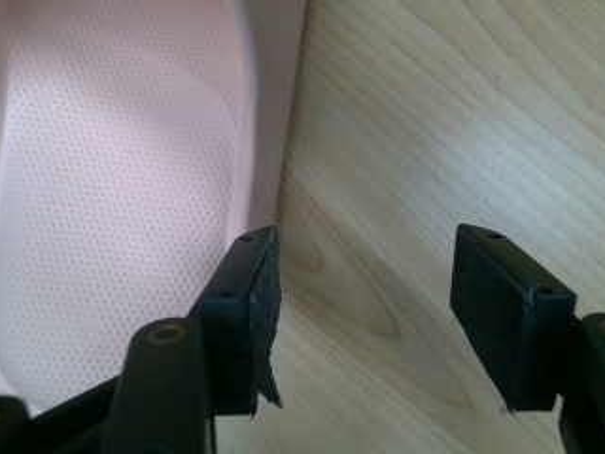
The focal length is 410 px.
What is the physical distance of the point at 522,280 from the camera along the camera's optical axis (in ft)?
0.235

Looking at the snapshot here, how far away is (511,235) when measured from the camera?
157 mm

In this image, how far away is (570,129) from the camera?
158 mm

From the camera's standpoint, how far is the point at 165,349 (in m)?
0.065

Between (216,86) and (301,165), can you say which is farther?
(301,165)

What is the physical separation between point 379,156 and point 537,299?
0.100 meters

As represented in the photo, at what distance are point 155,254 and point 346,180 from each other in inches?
2.88

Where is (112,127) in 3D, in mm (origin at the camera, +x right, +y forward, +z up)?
(-58, 130, 30)

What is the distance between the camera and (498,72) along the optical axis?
15.9 centimetres

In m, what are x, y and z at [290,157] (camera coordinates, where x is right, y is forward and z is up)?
(-0.004, 0.158, 0.026)

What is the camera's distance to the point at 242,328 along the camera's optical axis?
0.236 feet

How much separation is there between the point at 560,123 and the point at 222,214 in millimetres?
137

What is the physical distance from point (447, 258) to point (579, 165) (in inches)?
2.63

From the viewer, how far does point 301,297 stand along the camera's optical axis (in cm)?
15.6

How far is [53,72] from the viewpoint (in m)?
0.130

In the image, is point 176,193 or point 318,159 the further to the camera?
point 318,159

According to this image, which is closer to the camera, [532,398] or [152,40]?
[532,398]

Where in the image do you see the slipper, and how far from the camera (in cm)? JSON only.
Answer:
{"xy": [110, 190], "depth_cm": 12.8}
